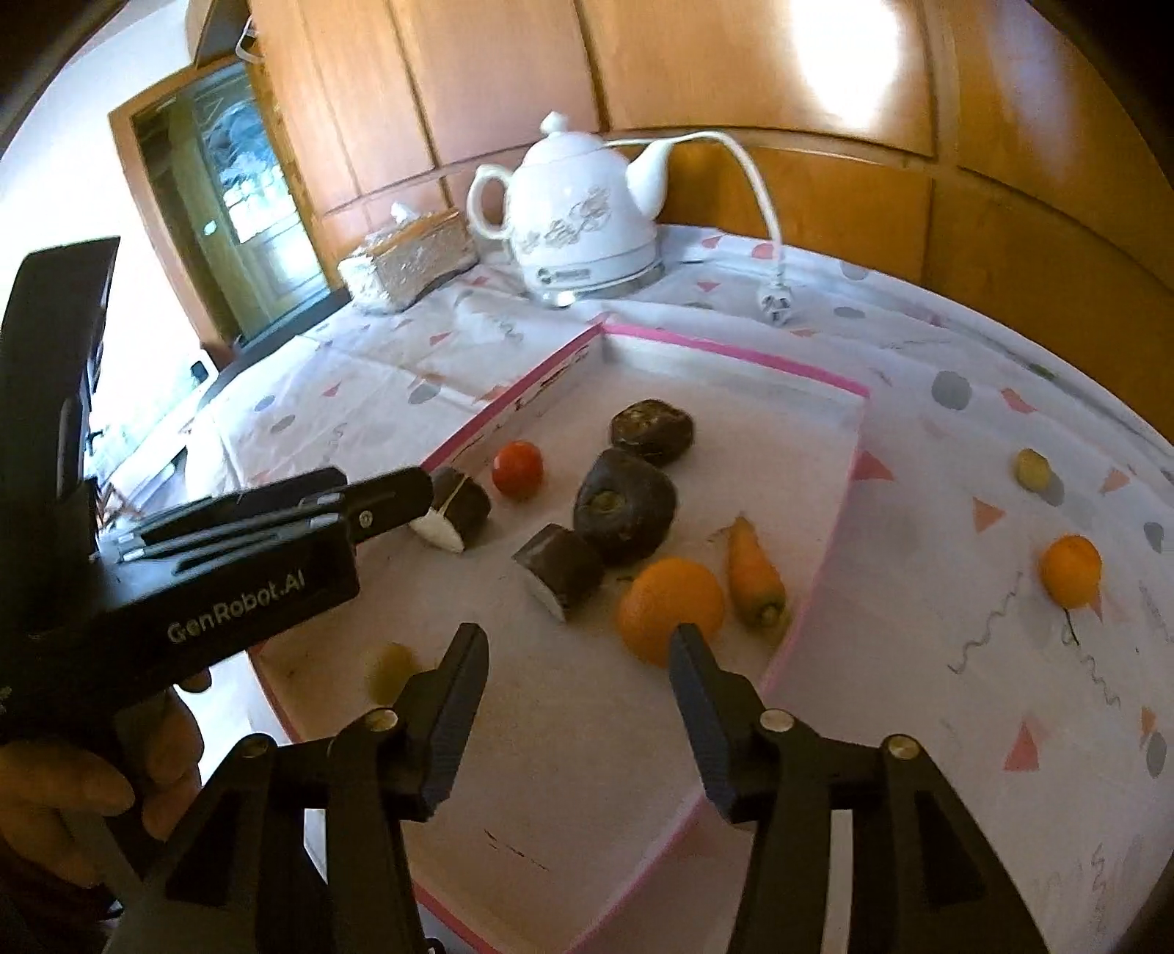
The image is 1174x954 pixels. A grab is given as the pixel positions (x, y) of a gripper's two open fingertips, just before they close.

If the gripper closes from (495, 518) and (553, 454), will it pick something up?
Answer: No

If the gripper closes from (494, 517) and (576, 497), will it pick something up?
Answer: No

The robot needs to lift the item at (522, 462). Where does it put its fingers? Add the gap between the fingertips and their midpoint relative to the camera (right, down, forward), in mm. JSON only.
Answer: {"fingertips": [[485, 483], [561, 467]], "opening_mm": 42, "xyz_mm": [-28, -20, 236]}

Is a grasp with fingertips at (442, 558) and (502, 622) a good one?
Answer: No

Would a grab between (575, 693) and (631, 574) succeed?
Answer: No

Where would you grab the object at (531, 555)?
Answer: [[528, 641], [602, 541]]

